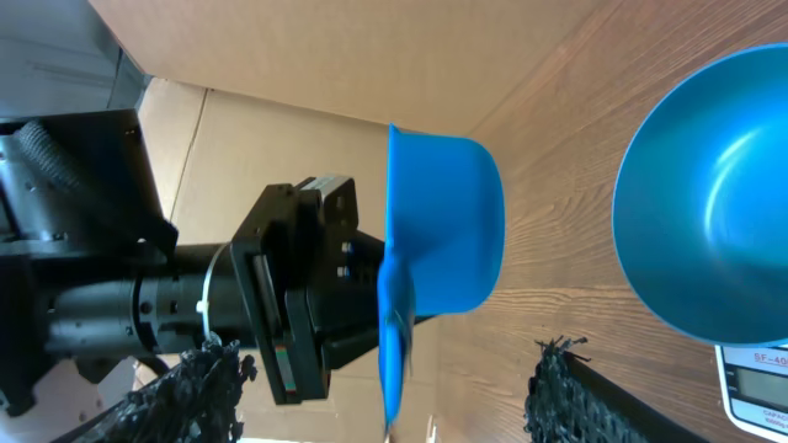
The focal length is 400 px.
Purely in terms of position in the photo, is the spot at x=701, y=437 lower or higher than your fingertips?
lower
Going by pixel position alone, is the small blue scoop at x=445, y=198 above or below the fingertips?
above
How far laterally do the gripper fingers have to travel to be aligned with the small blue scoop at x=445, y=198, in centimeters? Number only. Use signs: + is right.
2.0
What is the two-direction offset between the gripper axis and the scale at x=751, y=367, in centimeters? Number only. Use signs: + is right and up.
(25.0, -13.7)
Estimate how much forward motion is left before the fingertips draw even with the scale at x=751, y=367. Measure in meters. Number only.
0.138
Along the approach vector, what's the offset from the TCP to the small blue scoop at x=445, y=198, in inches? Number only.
2.6
